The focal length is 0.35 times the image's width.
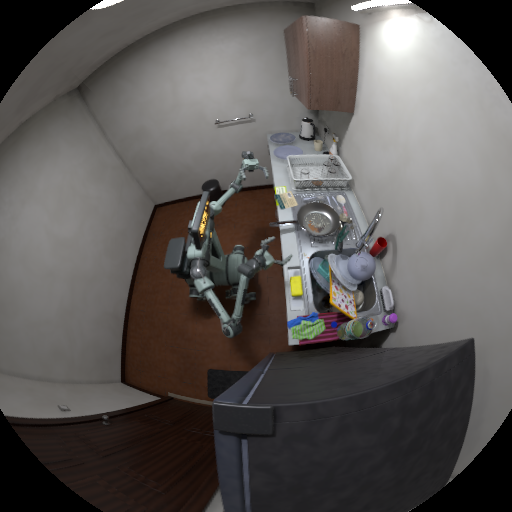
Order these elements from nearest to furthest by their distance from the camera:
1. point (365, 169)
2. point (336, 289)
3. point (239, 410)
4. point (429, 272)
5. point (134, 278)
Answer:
1. point (239, 410)
2. point (429, 272)
3. point (336, 289)
4. point (365, 169)
5. point (134, 278)

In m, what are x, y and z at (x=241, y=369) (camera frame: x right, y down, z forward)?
(-0.140, 1.093, 1.490)

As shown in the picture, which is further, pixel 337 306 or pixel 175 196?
pixel 175 196

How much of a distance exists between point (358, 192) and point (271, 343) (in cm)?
149.8

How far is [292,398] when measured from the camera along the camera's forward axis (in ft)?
0.79

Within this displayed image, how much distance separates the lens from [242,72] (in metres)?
1.06

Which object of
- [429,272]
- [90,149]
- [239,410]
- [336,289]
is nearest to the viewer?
[239,410]

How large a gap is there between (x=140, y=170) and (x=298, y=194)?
225.7cm

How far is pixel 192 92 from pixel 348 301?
7.282ft

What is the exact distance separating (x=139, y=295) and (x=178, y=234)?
1011 millimetres

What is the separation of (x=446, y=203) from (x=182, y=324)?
225.2 cm

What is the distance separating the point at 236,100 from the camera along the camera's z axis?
4.419ft

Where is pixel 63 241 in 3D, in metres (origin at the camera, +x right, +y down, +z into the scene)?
(-1.879, -0.142, 1.021)

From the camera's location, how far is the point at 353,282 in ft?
2.92

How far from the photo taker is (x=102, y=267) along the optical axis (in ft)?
5.11

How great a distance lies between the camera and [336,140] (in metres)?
1.14

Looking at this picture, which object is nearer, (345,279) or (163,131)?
(345,279)

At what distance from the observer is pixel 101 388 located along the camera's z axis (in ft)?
3.26

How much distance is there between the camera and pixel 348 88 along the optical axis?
0.65 metres

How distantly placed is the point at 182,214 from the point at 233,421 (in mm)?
2724

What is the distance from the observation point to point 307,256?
0.98m

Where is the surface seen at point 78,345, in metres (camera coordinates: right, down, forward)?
(-1.797, 0.906, 1.008)

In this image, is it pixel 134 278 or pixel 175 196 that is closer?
pixel 134 278
